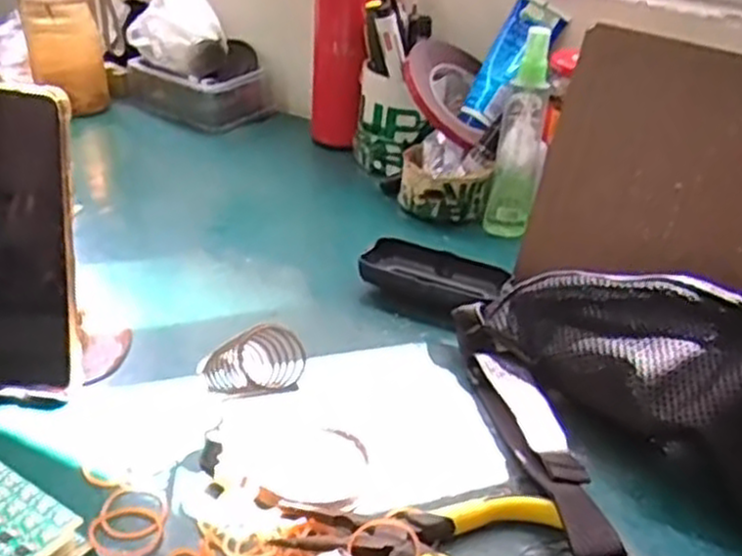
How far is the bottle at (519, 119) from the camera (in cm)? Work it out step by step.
Edge pixels: (544, 26), (503, 238)
Actual span: about 18.3 cm
Apparent span = sqrt((544 - 503)^2 + (238 - 26)^2) = 216 px
Focal length: about 780 px
Distance = focal length * actual span / apparent span = 780 * 18.3 / 216 = 66.1 cm
